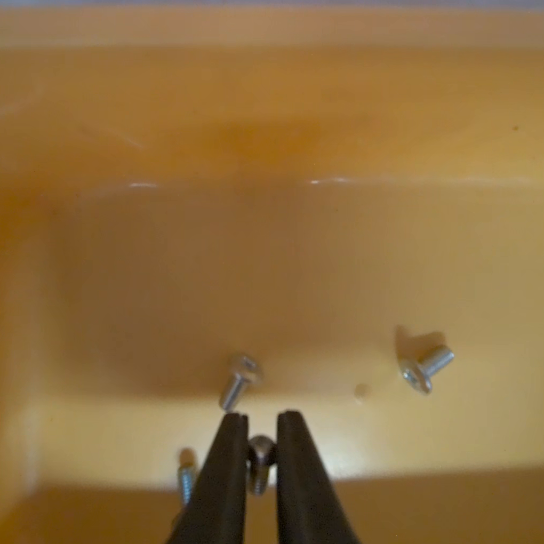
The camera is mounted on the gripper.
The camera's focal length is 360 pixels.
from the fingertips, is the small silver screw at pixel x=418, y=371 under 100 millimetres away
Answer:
yes
